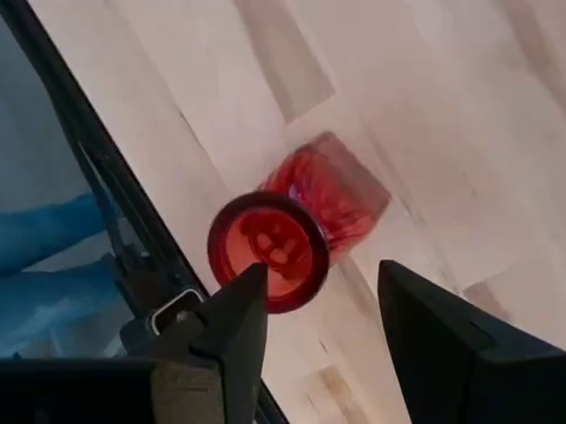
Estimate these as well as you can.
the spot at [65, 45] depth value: 9.4 inches
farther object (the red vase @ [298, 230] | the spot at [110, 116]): The spot at [110, 116]
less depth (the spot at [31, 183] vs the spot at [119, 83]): The spot at [119, 83]
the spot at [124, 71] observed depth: 9.1 inches
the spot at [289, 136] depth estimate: 8.4 inches
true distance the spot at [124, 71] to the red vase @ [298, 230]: 7.2 inches
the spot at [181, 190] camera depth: 9.4 inches
